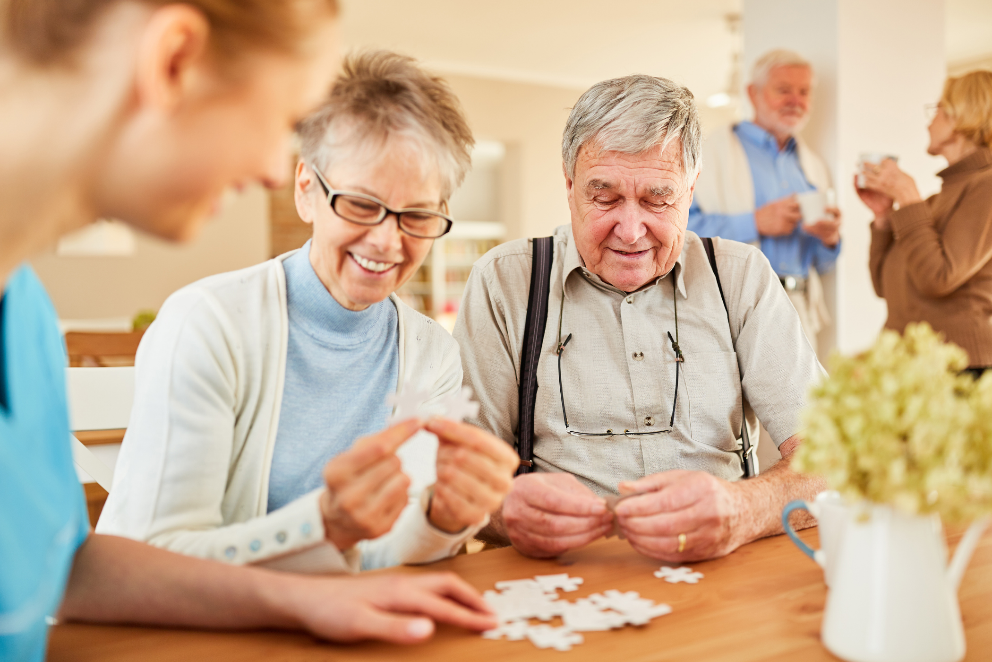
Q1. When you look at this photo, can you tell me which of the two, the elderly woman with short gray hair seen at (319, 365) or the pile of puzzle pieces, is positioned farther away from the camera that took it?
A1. the elderly woman with short gray hair

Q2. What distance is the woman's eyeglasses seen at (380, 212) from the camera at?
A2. 1108 mm

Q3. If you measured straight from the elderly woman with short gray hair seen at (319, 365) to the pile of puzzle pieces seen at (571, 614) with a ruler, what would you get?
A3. 359 mm

